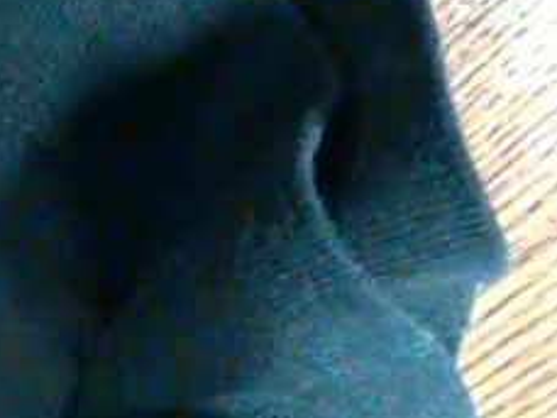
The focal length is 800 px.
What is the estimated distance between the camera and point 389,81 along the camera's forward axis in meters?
0.079

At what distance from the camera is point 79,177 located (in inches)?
3.27

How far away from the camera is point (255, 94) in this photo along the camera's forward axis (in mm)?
79

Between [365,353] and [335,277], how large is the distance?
0.012 meters

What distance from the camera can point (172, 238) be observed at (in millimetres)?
87

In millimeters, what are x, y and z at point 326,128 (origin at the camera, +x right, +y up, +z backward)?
(4, 8, -81)

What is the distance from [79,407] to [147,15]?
4.0 cm

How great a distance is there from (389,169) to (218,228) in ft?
0.061

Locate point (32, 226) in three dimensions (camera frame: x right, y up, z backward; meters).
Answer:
(-0.027, -0.002, -0.086)

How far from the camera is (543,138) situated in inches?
3.32

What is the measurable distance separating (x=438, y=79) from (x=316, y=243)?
0.020m

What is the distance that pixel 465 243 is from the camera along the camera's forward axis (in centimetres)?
8.8

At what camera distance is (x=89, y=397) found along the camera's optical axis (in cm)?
8.9

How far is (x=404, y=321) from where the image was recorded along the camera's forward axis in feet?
0.300

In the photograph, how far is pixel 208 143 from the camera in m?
0.082

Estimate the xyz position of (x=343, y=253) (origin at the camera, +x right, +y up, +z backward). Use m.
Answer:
(0.006, -0.004, -0.086)

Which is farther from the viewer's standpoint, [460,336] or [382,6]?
[460,336]

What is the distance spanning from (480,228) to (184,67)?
3.5 cm
